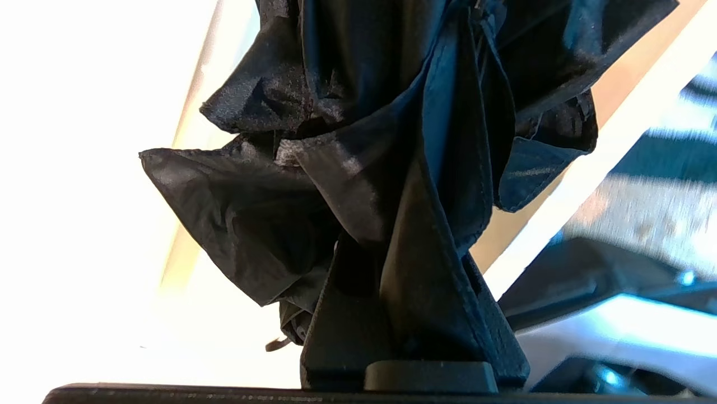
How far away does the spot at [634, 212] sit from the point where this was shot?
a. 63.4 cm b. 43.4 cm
a. 63.4 cm

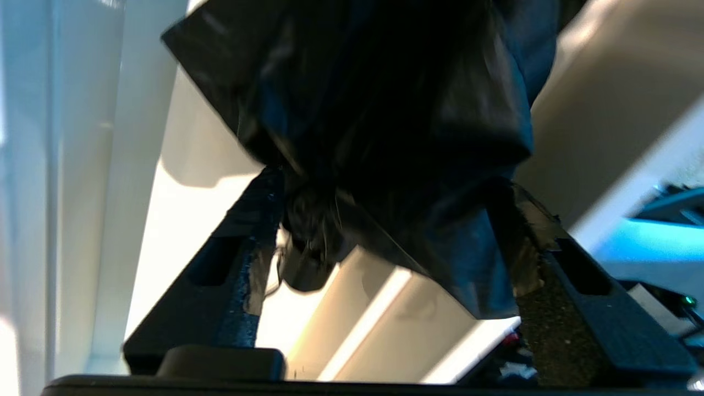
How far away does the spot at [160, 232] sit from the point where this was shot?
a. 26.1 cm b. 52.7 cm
a. 26.1 cm

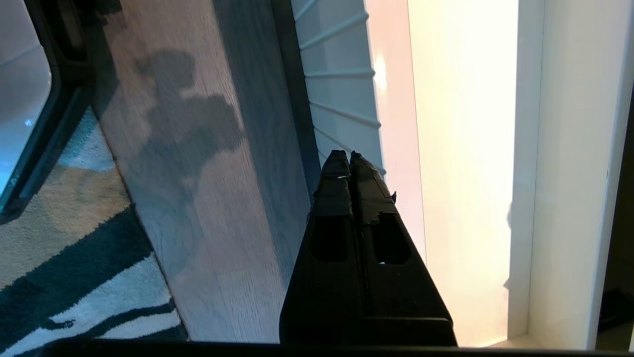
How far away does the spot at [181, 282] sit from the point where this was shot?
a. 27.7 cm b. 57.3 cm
b. 57.3 cm

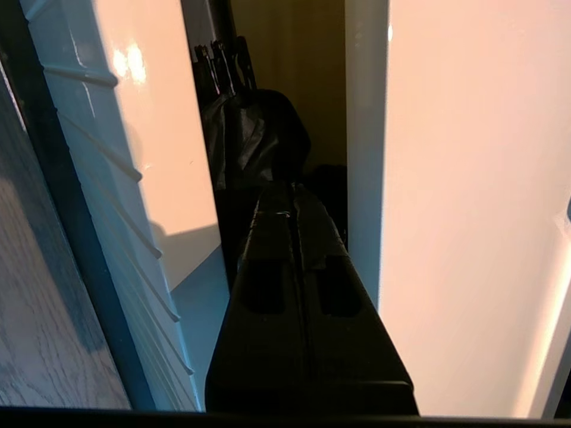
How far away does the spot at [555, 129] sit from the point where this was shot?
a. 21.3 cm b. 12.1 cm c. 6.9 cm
a. 21.3 cm

